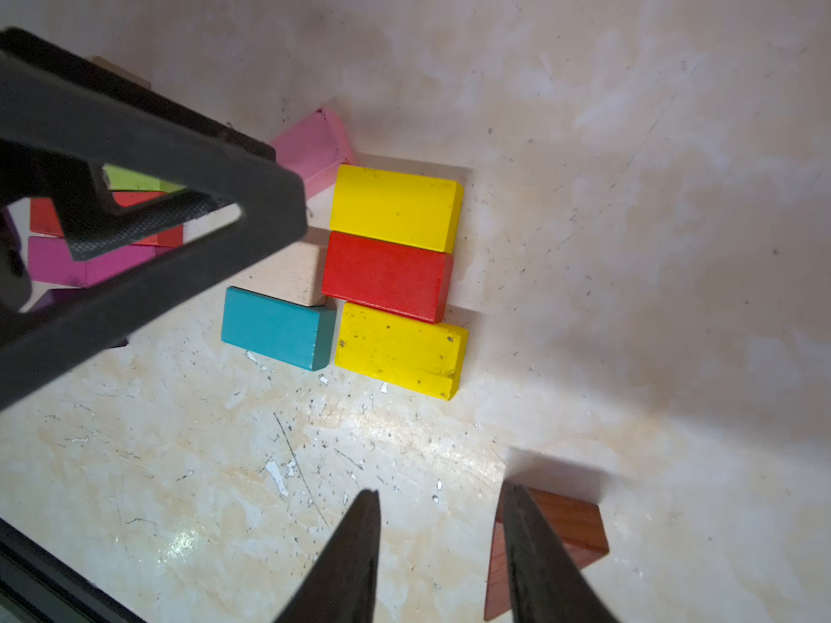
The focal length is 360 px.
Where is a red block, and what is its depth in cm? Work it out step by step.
Location: (394, 278)
Opposite edges: (324, 265), (448, 289)
Size in the image = √((448 − 324)² + (289 − 265)²) = 126 px
Real size ≈ 6.3 cm
Depth = focal length × real size / size in the image = 360 × 6.3 / 126 = 18.0 cm
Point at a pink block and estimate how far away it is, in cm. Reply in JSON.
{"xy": [313, 146], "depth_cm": 17.9}
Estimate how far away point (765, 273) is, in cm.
14.1
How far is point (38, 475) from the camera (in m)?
0.274
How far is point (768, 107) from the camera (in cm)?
13.8
